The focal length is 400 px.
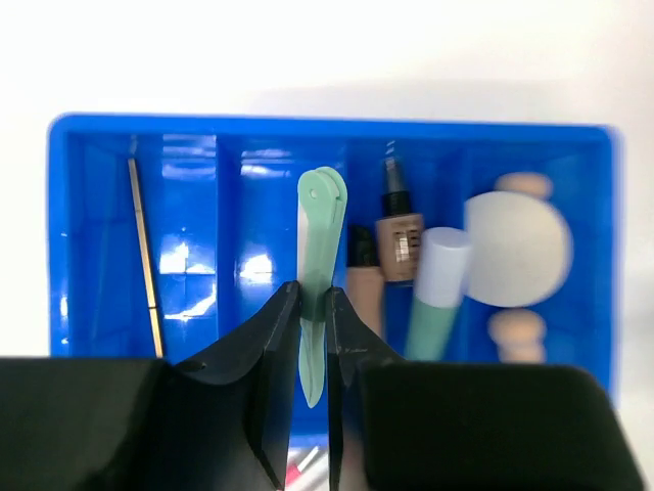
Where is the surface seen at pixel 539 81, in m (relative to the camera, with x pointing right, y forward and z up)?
(0.175, 0.328, 0.139)

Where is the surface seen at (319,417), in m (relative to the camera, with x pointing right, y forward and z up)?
(-0.005, 0.257, -0.108)

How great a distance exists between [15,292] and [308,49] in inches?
11.58

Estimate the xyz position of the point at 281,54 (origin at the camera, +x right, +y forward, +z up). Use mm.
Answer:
(-36, 312, 152)

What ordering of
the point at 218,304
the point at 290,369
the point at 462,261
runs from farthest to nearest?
the point at 218,304
the point at 462,261
the point at 290,369

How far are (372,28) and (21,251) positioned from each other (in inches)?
12.72

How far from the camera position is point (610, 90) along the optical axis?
1.093ft

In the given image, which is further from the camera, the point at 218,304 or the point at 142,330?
the point at 142,330

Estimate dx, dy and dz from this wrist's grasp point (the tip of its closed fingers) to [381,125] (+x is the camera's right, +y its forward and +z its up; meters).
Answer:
(0.038, 0.088, 0.090)

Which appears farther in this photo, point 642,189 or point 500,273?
point 642,189

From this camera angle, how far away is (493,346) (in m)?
0.33

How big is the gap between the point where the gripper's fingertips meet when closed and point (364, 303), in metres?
0.14

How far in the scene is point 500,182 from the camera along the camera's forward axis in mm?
303

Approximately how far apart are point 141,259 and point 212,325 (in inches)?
2.90

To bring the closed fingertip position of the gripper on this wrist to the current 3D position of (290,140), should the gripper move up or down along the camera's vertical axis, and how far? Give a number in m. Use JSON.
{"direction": "up", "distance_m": 0.084}

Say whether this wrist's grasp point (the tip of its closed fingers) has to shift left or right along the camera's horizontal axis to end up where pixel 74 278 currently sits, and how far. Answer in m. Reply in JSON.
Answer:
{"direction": "left", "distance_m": 0.143}

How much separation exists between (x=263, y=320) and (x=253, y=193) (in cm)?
22.0

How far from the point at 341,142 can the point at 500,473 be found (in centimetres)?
23.9

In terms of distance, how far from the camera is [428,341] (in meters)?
0.28

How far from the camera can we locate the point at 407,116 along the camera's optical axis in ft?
1.06

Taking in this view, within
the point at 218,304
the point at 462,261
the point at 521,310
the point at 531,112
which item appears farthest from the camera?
the point at 531,112

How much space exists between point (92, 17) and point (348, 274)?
0.895 feet

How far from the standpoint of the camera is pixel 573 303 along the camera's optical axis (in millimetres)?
276

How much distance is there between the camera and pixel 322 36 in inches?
12.34

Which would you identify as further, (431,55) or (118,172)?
(431,55)

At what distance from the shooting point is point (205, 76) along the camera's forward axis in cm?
30.9

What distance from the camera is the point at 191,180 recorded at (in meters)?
0.31
